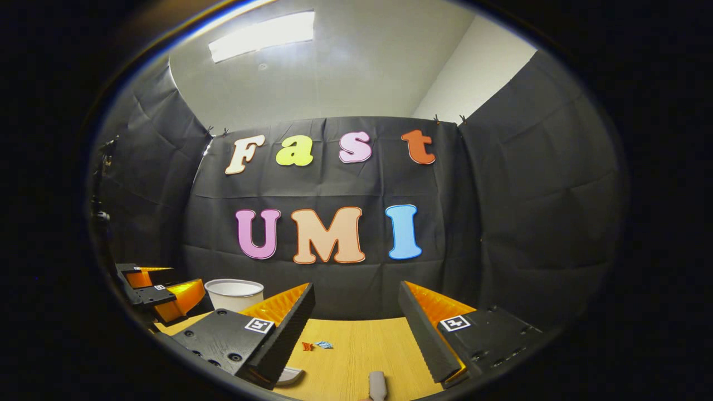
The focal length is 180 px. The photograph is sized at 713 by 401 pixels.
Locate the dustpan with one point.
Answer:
(291, 376)

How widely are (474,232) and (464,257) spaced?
179mm

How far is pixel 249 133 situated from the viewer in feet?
3.449

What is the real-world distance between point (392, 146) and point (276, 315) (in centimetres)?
107.7

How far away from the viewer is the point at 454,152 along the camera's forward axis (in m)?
0.991

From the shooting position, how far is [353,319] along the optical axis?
0.744m

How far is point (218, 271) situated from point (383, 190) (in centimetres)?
115.0

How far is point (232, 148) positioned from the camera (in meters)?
1.014

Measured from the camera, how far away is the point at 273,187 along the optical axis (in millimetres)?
946

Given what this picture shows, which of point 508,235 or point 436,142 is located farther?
point 436,142

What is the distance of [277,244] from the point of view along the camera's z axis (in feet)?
2.815

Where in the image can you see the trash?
[307, 346]

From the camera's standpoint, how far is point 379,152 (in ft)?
3.283

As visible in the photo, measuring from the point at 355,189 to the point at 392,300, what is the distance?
69.4 centimetres

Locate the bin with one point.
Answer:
(234, 294)

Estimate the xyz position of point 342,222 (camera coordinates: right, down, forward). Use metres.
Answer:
(-0.073, 0.101, 0.899)

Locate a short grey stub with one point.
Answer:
(377,385)

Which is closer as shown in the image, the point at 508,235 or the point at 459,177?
the point at 508,235

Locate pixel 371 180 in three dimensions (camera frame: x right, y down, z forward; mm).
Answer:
(78, -152, 959)

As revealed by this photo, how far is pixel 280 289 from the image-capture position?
785 millimetres
